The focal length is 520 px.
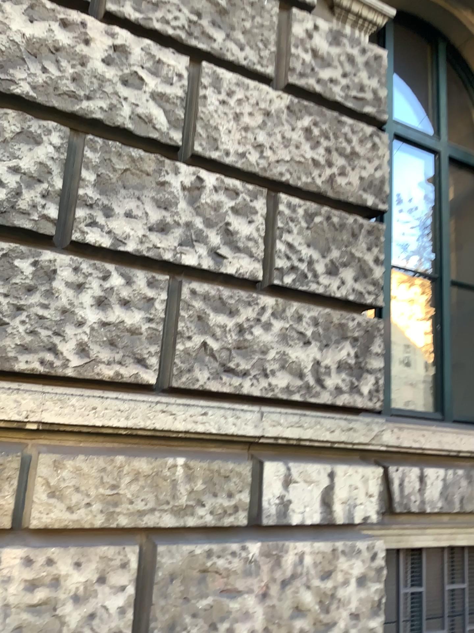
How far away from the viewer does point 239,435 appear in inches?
84.4

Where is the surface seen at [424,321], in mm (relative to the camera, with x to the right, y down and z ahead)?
(1321, 82, 3670)

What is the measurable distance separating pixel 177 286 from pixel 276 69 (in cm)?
127

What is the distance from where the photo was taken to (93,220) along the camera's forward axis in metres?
2.02

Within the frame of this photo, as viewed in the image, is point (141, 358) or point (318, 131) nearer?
point (141, 358)

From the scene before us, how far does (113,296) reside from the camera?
2002 millimetres

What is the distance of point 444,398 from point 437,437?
653 millimetres

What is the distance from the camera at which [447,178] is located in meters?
3.90

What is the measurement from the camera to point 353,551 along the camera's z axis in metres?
2.29

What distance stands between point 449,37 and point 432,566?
12.5 feet

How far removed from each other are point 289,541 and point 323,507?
216mm

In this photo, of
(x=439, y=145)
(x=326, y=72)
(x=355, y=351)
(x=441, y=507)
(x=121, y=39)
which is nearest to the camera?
(x=121, y=39)

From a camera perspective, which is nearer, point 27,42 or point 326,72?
point 27,42

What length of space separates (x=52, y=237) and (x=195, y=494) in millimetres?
1118

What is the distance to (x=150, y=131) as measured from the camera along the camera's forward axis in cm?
219

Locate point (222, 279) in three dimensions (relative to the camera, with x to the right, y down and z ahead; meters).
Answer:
(-0.06, -0.13, 2.26)

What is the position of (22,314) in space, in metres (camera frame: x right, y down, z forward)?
(-0.75, 0.02, 1.83)

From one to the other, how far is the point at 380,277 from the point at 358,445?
2.81 ft

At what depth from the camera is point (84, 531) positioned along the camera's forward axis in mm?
1820

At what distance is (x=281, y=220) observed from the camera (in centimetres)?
243

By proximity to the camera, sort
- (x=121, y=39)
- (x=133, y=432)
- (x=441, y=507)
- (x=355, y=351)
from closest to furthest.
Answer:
1. (x=133, y=432)
2. (x=121, y=39)
3. (x=355, y=351)
4. (x=441, y=507)

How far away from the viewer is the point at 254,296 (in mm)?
2316
